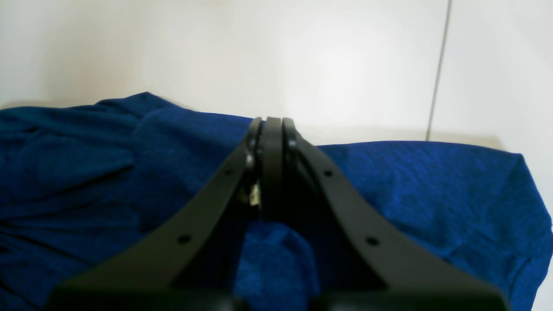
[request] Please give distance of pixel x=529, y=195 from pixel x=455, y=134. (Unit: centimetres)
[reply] 5.6
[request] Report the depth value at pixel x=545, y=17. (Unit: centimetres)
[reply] 12.8
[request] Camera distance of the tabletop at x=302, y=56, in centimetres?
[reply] 15.4
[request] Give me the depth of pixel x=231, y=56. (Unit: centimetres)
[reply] 16.3
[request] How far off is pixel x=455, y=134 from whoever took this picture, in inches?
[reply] 5.7
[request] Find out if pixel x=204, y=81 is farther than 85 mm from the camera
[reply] Yes.
